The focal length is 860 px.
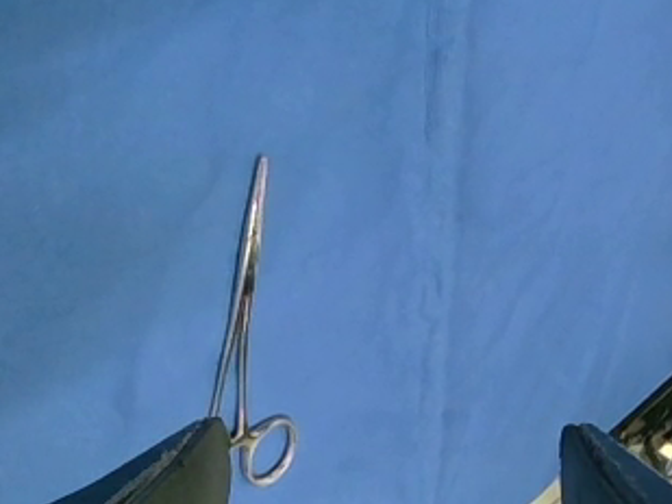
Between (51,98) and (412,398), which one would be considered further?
(412,398)

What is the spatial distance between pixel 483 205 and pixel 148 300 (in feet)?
0.48

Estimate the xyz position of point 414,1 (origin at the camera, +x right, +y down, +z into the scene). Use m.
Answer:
(0.025, -0.076, 0.269)

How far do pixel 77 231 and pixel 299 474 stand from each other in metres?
0.14

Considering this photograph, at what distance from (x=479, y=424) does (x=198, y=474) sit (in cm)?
30.0

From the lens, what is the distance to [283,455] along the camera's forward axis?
313mm

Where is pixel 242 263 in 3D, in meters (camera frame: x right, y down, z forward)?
(-0.028, 0.004, 0.262)

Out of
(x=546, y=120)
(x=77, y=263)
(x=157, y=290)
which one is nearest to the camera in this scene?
(x=77, y=263)

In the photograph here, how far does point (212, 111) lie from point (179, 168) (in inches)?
0.68

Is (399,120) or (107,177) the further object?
(399,120)

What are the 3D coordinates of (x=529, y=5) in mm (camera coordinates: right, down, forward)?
(69, -88, 309)

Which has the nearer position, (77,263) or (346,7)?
(77,263)

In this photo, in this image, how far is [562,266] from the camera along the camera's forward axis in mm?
402

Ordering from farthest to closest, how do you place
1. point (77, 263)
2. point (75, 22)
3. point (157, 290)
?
point (157, 290), point (77, 263), point (75, 22)

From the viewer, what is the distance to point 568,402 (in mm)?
475

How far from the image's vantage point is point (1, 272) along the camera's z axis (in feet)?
0.69

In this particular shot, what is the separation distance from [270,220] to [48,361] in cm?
7.5

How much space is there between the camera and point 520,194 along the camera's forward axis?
1.159 feet

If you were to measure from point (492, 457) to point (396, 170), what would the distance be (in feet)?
0.67

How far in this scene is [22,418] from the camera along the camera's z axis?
230 mm

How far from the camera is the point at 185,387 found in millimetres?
266

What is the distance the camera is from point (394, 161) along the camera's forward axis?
0.29 meters

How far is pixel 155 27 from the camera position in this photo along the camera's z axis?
0.704ft
